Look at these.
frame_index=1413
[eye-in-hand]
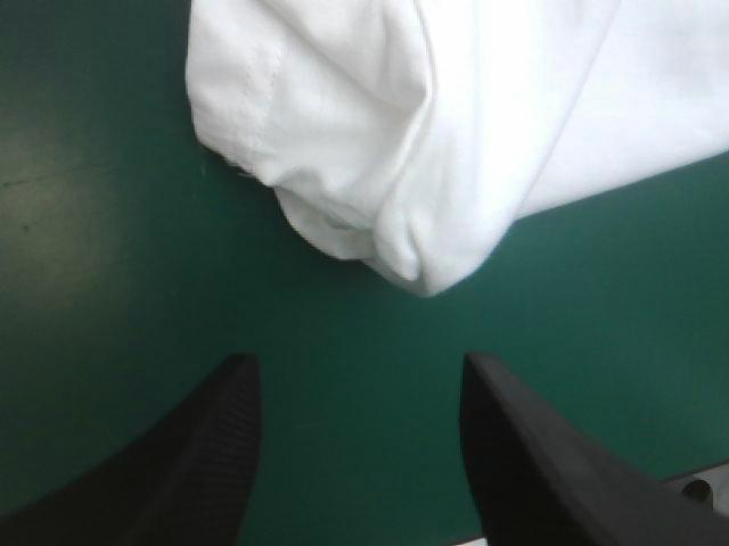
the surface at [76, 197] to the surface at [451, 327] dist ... 0.125 m
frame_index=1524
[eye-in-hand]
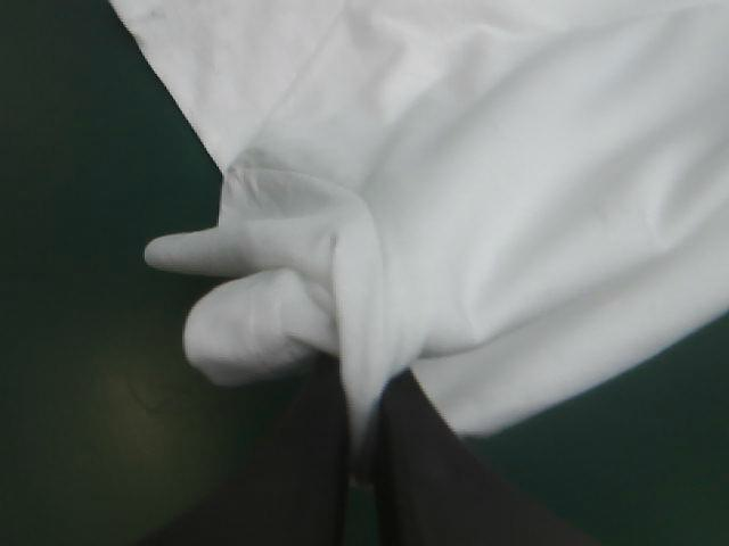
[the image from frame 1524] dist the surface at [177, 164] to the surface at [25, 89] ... 0.087 m
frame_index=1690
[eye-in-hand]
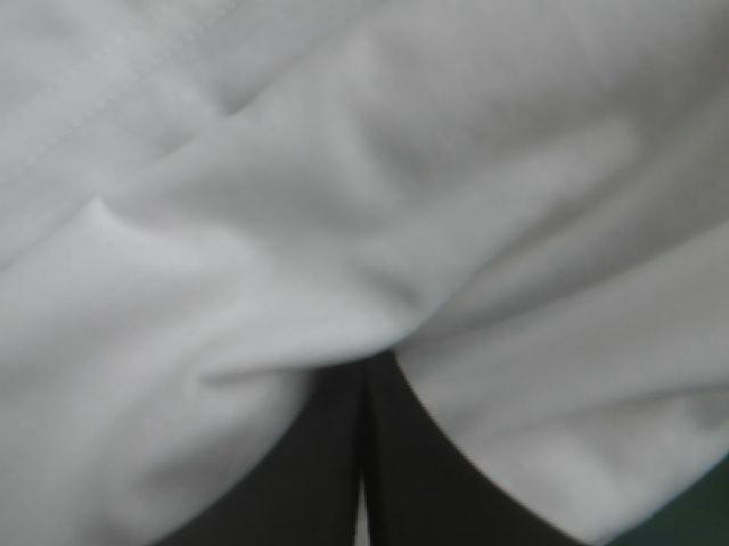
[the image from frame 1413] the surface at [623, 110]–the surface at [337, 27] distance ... 0.097 m
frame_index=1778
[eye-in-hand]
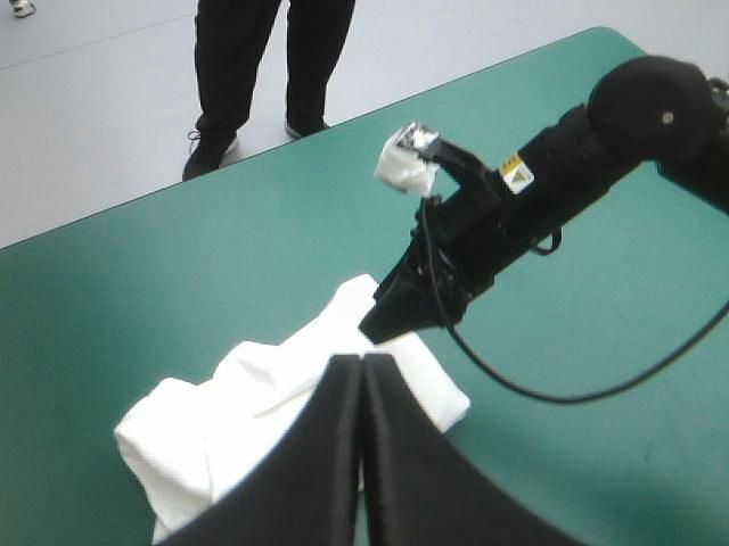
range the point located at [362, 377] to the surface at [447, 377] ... 0.434 m
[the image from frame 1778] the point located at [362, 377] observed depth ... 0.103 m
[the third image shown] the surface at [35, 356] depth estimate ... 0.097 m
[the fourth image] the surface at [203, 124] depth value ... 1.521 m
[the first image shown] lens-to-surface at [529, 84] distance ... 0.155 m
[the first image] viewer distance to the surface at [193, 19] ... 0.142 m
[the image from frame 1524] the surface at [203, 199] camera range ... 0.288 m
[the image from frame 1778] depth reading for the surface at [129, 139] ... 1.766 m
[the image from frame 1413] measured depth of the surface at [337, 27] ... 0.135 m
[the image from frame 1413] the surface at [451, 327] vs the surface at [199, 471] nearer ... The surface at [199, 471]
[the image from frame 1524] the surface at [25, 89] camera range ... 0.292 m
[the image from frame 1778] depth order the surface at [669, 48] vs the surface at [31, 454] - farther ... The surface at [669, 48]
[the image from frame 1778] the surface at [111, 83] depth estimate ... 1.923 m
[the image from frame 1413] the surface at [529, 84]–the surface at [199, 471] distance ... 0.127 m
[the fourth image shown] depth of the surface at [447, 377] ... 0.518 m
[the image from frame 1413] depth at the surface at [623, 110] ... 0.177 m
